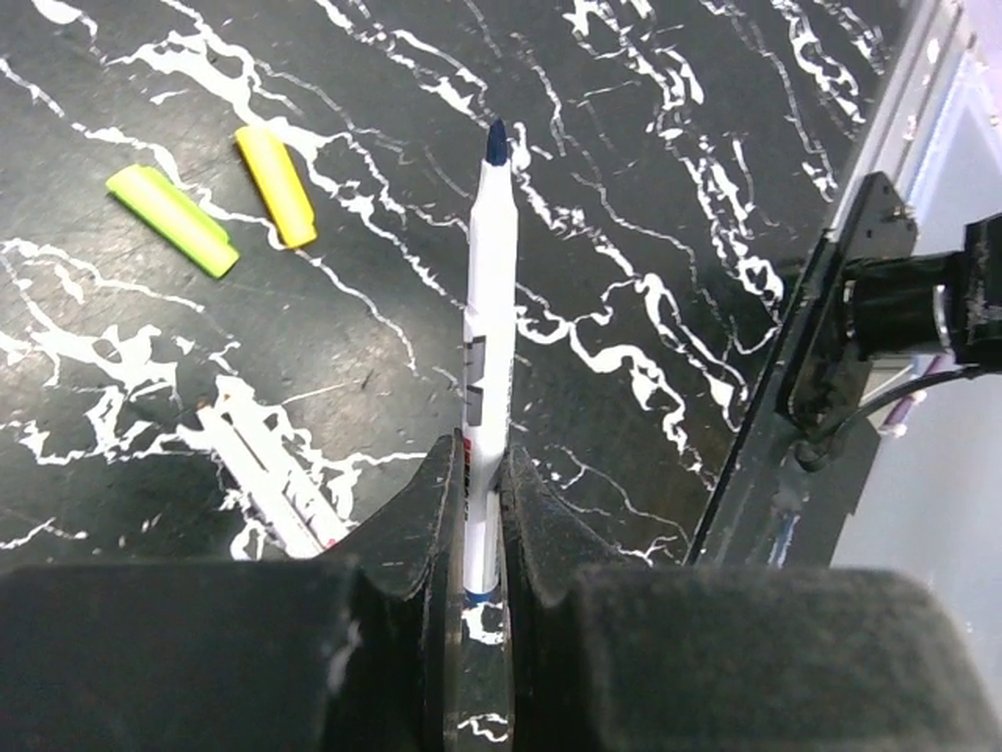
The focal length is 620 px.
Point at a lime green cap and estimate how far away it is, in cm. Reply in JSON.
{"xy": [141, 187], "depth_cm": 19.0}
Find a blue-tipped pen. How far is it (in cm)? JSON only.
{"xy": [495, 155], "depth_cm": 10.0}
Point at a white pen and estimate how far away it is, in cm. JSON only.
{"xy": [489, 320], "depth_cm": 11.3}
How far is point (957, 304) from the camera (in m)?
0.34
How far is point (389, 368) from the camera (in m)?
0.24
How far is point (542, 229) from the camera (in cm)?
28.1
